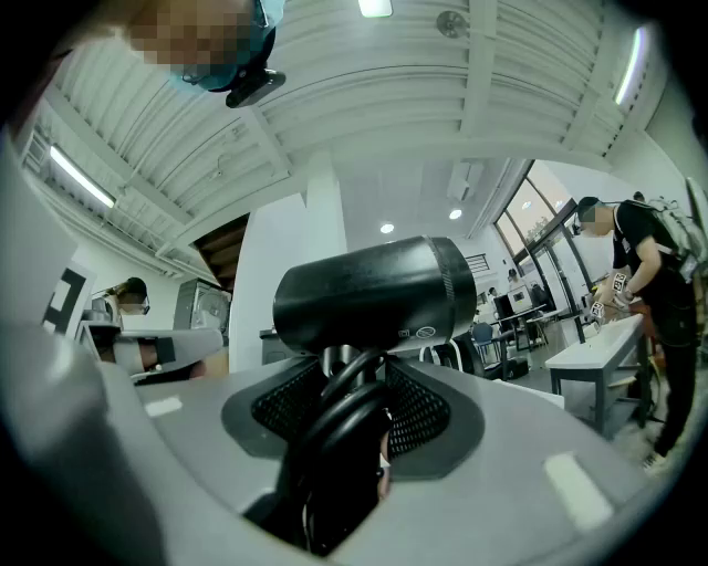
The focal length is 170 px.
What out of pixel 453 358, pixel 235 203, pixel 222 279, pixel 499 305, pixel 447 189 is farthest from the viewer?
pixel 447 189

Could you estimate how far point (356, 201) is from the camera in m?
5.479

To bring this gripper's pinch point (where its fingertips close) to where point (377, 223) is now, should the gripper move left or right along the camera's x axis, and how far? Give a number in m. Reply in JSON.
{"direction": "right", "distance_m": 0.937}

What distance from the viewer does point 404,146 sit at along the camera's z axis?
128.5 cm

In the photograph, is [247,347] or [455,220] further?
[455,220]

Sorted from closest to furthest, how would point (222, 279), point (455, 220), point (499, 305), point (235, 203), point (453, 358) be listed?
point (453, 358) < point (235, 203) < point (222, 279) < point (499, 305) < point (455, 220)

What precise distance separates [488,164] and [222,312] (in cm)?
756.7

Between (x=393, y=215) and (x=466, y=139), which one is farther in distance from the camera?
(x=393, y=215)

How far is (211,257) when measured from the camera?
2318 mm

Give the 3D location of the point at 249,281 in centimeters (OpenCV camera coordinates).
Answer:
(-97.5, 3.8, 140.6)

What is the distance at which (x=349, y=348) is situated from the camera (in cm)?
10.0

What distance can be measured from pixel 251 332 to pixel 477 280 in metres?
7.569

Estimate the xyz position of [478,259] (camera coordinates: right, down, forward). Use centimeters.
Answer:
(527.3, -76.6, 611.9)

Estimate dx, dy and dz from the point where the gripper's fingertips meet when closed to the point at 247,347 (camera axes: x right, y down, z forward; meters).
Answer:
(-0.871, 0.526, 1.068)

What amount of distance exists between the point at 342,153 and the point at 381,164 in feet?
1.283

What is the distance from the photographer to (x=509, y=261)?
15.971ft

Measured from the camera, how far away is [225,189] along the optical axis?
1577mm

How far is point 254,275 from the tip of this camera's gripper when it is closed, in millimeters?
1633

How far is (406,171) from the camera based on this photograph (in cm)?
453.9

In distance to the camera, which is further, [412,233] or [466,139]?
[412,233]

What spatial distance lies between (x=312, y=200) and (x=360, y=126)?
94.3 cm

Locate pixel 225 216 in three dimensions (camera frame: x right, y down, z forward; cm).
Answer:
(-159.2, -75.5, 169.1)

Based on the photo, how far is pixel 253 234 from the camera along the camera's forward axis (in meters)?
1.599

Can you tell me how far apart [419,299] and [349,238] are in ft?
23.346

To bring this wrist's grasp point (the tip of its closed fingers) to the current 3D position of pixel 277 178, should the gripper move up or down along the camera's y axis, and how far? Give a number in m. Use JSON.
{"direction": "up", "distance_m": 1.043}

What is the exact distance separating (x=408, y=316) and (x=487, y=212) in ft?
24.878

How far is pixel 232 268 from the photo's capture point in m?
2.427
